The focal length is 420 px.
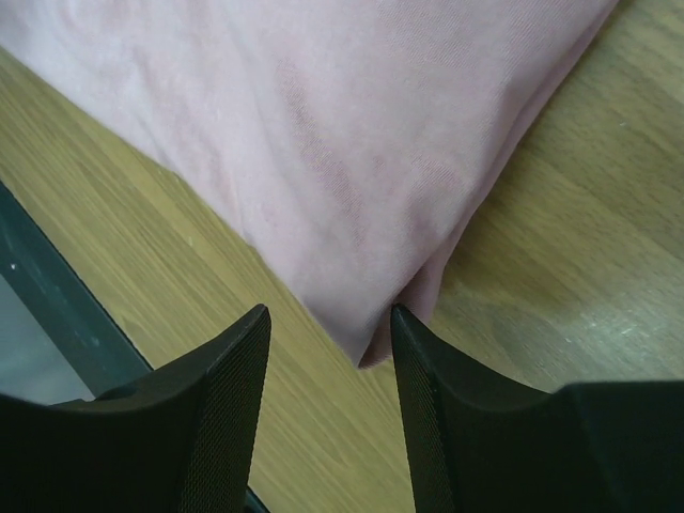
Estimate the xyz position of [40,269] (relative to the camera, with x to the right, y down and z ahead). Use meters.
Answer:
(-0.294, 0.011, 0.400)

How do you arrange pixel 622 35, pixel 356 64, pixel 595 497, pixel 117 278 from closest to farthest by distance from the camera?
1. pixel 595 497
2. pixel 622 35
3. pixel 356 64
4. pixel 117 278

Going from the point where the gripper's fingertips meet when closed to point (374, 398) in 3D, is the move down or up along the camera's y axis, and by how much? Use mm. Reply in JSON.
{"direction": "down", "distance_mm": 52}

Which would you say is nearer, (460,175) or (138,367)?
(460,175)

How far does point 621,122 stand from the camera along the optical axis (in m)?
0.12

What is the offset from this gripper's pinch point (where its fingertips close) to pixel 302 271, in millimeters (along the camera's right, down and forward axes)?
(-11, -14, 18)

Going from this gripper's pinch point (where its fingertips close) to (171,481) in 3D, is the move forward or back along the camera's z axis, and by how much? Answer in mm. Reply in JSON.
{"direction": "back", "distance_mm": 82}

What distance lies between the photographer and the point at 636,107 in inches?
4.74

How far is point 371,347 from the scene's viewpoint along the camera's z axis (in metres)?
0.17

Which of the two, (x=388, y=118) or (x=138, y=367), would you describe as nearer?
(x=388, y=118)

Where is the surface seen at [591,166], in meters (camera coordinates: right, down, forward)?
(0.078, -0.029, 0.131)

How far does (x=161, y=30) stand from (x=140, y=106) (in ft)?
0.12

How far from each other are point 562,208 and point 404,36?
0.250ft

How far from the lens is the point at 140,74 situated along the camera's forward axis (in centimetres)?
19.7

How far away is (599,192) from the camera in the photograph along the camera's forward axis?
13.3 centimetres

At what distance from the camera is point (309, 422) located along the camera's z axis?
0.25 metres

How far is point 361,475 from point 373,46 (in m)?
0.22

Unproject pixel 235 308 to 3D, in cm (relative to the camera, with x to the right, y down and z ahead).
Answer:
(-6.6, 3.0, 25.4)

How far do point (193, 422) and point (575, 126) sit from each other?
134mm

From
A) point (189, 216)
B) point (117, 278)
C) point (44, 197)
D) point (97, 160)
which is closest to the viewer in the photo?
point (189, 216)

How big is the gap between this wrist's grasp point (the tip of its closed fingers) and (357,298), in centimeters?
1.3

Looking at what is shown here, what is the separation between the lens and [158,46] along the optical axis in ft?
0.62

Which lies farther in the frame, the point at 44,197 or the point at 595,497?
the point at 44,197

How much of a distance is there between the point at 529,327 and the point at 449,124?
8.4 cm

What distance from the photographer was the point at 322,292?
16.4 cm

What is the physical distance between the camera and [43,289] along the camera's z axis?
41.2cm

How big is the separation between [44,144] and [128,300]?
0.13 meters
